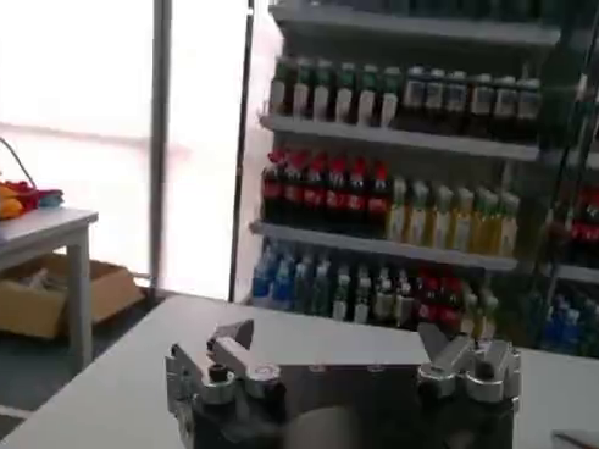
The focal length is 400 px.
### Find the distance between the surface at [55, 125] and the camera.
Close to 2.16 m.

### Find the distance between the surface at [477, 277] and the camera.
Close to 1.51 m.

### Find the distance between the surface at [177, 70] and the camera.
Close to 1.96 m.

### Find the distance between the surface at [547, 103] and the camera.
Close to 1.21 m.

### Find the distance between the surface at [338, 347] and the camera.
Close to 0.54 m.

### Find the distance between the surface at [317, 105] and the camera.
Close to 1.31 m.

